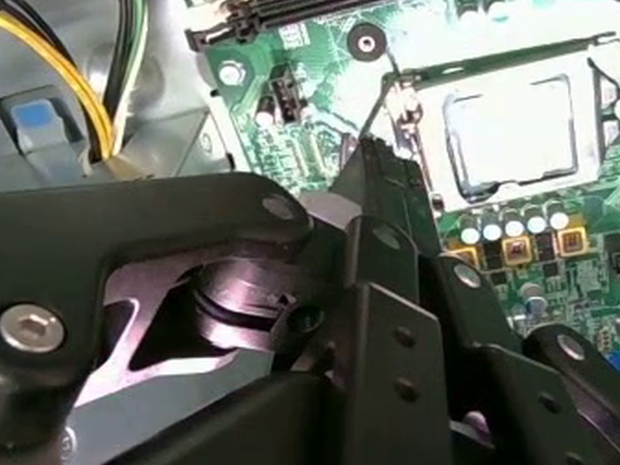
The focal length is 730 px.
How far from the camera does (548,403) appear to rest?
3.74 inches

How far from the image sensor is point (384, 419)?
0.08 m

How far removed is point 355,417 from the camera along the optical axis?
0.247 feet

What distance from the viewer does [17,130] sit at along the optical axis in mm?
264

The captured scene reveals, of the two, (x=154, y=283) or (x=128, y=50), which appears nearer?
(x=154, y=283)

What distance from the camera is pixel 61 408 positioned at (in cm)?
7.3

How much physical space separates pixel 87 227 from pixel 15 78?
0.19 metres

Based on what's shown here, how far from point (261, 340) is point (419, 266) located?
3.3cm

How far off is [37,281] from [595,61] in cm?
18.8

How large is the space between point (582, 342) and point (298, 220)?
0.175 ft

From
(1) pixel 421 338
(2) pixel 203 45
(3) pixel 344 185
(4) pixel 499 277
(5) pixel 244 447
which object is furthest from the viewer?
(4) pixel 499 277

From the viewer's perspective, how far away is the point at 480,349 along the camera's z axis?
103 millimetres

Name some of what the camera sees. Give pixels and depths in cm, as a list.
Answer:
- cpu (513, 131): 22.7 cm

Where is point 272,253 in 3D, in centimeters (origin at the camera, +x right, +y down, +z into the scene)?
(-0.6, 0.3, 11.1)

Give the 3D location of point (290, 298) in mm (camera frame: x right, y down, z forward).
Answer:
(-3, 10, 114)

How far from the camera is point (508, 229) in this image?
0.803ft

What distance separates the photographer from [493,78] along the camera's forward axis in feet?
0.72

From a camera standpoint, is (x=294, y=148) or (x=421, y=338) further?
(x=294, y=148)
